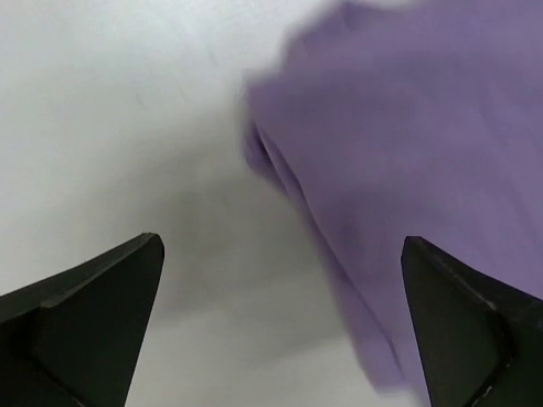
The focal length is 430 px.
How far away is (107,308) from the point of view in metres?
0.11

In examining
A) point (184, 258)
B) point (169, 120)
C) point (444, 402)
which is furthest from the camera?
point (184, 258)

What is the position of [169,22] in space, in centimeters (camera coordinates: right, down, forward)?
(-4.2, -7.4, 17.8)

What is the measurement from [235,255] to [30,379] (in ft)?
0.45

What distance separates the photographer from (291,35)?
18.2cm

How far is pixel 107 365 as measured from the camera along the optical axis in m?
0.11

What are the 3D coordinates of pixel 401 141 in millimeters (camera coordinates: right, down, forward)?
(60, -29, 197)

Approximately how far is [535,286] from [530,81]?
112 millimetres

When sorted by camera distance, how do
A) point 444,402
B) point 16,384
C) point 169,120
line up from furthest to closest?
point 169,120, point 444,402, point 16,384

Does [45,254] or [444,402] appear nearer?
[444,402]

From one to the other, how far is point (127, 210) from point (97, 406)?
10.9cm

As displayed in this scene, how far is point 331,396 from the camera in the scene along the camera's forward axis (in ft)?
0.81

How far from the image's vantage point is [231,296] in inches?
8.71

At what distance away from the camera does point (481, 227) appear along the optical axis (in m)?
0.21

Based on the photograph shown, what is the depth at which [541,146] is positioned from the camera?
0.658ft

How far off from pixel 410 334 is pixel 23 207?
20.2 cm

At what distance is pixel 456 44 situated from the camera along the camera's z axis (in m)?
0.18

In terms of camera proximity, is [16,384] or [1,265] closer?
[16,384]

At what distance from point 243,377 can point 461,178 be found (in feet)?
0.51

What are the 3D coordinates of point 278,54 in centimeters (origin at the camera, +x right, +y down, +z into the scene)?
(0.3, -6.4, 18.5)

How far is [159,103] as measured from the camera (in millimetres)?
188

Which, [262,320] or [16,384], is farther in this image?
[262,320]

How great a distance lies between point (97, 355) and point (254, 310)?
0.406 feet
